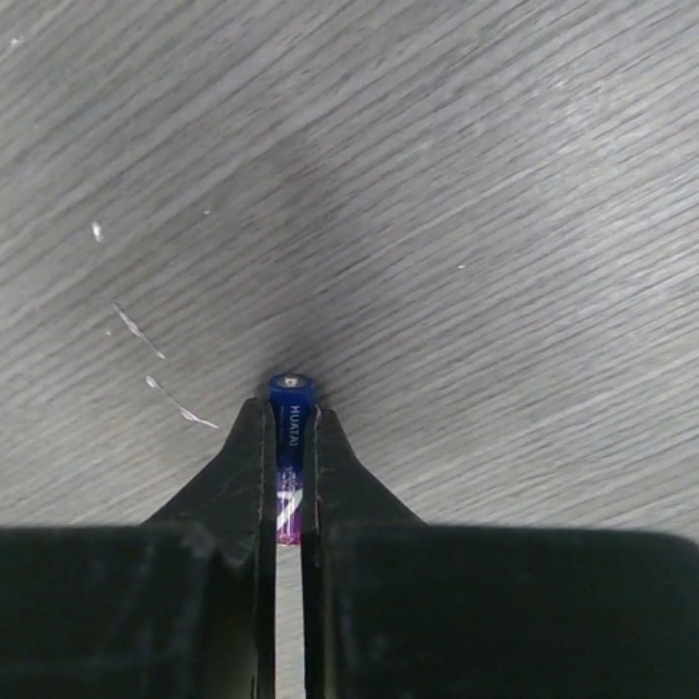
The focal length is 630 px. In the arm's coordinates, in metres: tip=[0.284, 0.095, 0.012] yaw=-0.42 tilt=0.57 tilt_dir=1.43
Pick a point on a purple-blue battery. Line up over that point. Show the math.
Purple-blue battery: pixel (290, 430)
Spot straight below the gripper: (297, 417)
Gap right in the picture ~ 0.004 m
Gap up in the picture ~ 0.009 m, ignoring height (the point only appears below the landing spot because of the viewpoint)
Picture right, in the arm's axes = (cos(yaw), sin(yaw)) = (cos(-0.42), sin(-0.42)) = (0.913, -0.408)
Picture up, in the arm's axes = (-sin(yaw), cos(yaw)) = (0.408, 0.913)
Move = gap right * picture right + gap up * picture up = 0.004 * (0.913, -0.408) + 0.009 * (0.408, 0.913) = (0.007, 0.007) m
New position = tip + move = (0.284, 0.095) + (0.007, 0.007) = (0.291, 0.102) m
Distance to move = sqrt(0.007**2 + 0.007**2) = 0.010 m
Already lined up (within 0.02 m)? 0.010 < 0.02, so yes
